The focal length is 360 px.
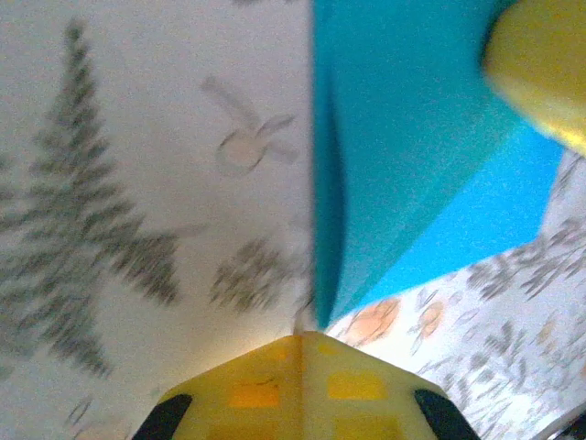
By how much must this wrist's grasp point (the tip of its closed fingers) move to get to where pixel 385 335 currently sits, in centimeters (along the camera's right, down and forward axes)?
(2.6, 0.2, 1.7)

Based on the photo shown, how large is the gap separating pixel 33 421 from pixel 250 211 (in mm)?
57

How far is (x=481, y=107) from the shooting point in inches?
3.63

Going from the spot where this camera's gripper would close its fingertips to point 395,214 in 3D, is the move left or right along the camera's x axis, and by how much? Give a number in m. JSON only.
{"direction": "right", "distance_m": 0.023}

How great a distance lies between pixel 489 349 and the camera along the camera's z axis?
0.498 ft

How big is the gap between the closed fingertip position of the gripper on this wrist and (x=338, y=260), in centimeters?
2.6

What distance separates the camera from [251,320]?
83 mm

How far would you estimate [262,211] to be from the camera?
0.073 m

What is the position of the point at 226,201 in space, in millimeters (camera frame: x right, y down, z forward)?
(-13, -4, 69)

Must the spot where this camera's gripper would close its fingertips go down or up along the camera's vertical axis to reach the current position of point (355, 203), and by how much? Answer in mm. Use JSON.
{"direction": "up", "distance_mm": 38}

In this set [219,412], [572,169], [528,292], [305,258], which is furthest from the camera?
[528,292]

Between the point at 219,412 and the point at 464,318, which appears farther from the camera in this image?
the point at 464,318

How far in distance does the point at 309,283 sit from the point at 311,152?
0.032 meters

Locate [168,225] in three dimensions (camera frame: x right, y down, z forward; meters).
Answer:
(-0.023, 0.001, 0.065)

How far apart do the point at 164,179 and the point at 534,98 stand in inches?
3.09

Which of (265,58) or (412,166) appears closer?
(265,58)

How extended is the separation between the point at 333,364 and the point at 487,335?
0.103 metres

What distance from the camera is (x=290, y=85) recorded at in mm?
66

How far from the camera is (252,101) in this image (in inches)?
2.52

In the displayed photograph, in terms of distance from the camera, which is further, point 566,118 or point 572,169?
point 572,169

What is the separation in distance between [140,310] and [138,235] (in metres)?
0.016

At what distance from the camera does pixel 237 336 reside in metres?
0.083

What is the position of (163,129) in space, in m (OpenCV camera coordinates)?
(-0.022, -0.015, 0.059)

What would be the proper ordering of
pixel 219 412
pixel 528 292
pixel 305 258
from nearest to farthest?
pixel 219 412, pixel 305 258, pixel 528 292

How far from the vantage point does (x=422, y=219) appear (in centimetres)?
9.7

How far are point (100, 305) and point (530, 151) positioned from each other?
0.124 meters

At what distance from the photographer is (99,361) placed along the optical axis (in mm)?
68
